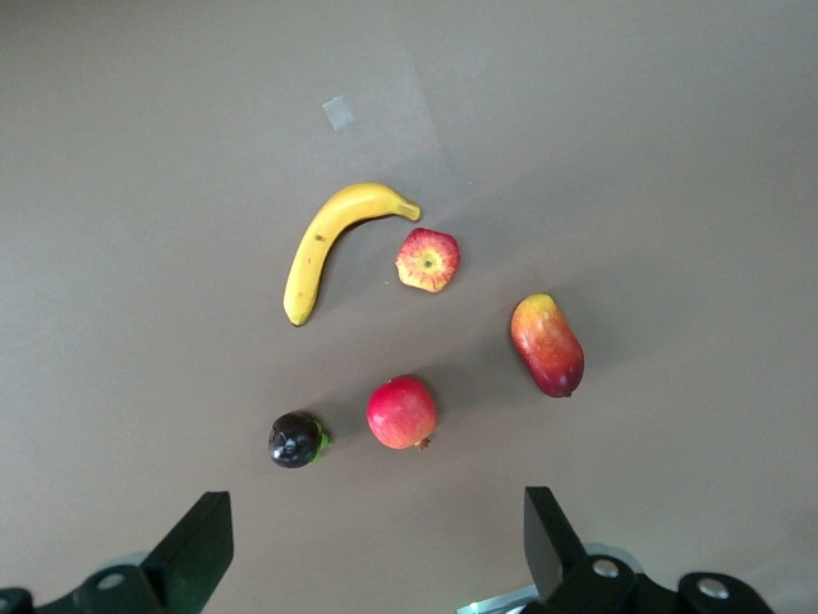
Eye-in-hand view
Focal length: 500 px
[request] Align with the banana at pixel 362,201: left or right?
[reply] Left
[request] Along the approach vector, what's the offset from the TCP to the banana at pixel 362,201?
[reply] Approximately 36.6 centimetres
